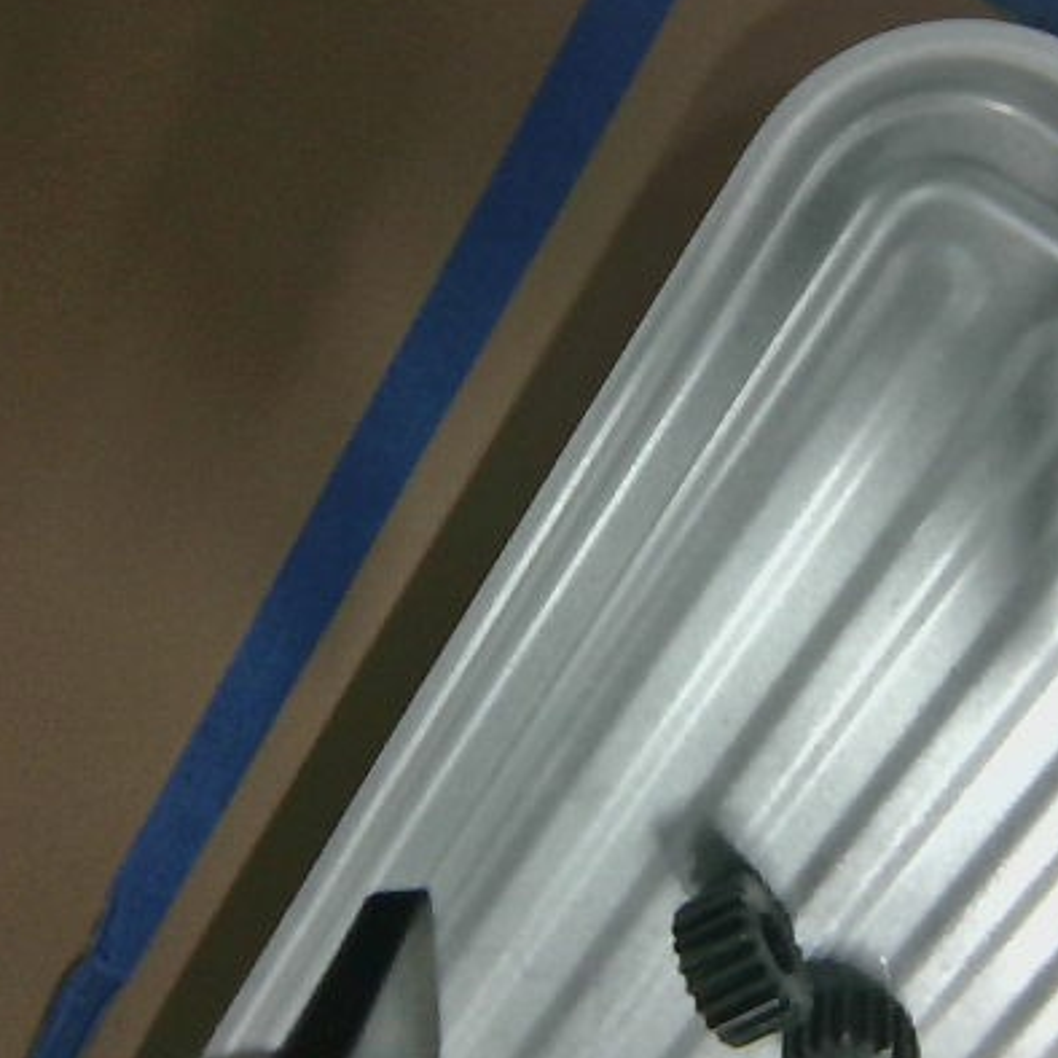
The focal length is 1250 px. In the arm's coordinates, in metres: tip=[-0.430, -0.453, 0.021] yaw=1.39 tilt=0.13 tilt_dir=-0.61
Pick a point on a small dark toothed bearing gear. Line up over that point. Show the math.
Small dark toothed bearing gear: pixel (734, 933)
Going straight down, the gripper lands at: (800, 806)
Offset right in the picture ≈ -0.010 m
Offset up in the picture ≈ -0.013 m
Picture right, in the arm's axes = (cos(yaw), sin(yaw)) = (cos(1.39), sin(1.39)) = (0.180, 0.984)
Picture up, in the arm's axes = (-sin(yaw), cos(yaw)) = (-0.984, 0.180)
Move = offset right · picture right + offset up · picture up = -0.010 · (0.180, 0.984) + (-0.013) · (-0.984, 0.180) = (0.011, -0.012) m
Goal = tip + move = (-0.430, -0.453) + (0.011, -0.012) = (-0.419, -0.465) m
Distance to move = √(0.011² + (-0.012)²) = 0.016 m
Already lined up (within 0.02 m)? 0.016 < 0.02, so yes
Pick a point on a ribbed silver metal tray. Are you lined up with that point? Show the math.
Ribbed silver metal tray: pixel (1043, 535)
Going straight down, the gripper lands at: (800, 806)
Offset right in the picture ≈ 0.033 m
Offset up in the picture ≈ 0.043 m
Picture right, in the arm's axes = (cos(yaw), sin(yaw)) = (cos(1.39), sin(1.39)) = (0.180, 0.984)
Picture up, in the arm's axes = (-sin(yaw), cos(yaw)) = (-0.984, 0.180)
Move = offset right · picture right + offset up · picture up = 0.033 · (0.180, 0.984) + 0.043 · (-0.984, 0.180) = (-0.036, 0.040) m
Goal = tip + move = (-0.430, -0.453) + (-0.036, 0.040) = (-0.466, -0.413) m
Distance to move = √((-0.036)² + 0.040²) = 0.054 m
Lined up (within 0.02 m)? 0.054 ≥ 0.02, so no
